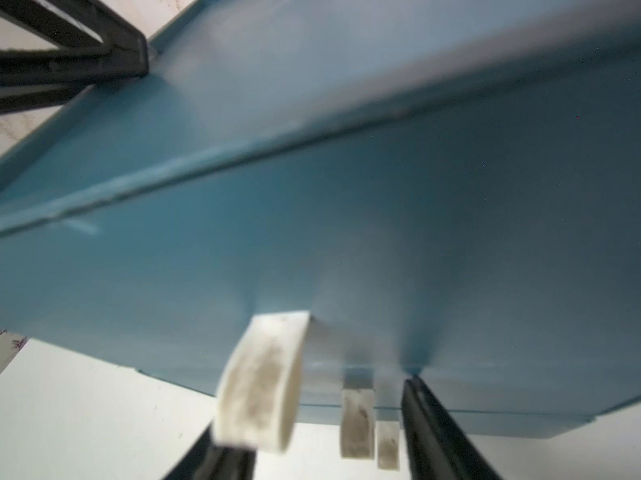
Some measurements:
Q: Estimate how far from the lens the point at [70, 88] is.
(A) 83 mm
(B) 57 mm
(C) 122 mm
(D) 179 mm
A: C
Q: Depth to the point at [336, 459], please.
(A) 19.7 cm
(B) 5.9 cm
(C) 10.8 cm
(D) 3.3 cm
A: A
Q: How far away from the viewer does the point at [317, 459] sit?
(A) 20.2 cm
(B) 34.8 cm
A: A
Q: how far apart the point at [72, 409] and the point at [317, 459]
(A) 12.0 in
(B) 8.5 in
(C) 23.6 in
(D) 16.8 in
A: A
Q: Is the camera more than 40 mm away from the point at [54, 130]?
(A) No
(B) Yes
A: B
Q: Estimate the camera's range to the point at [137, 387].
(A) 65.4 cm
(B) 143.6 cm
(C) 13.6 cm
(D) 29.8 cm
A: D
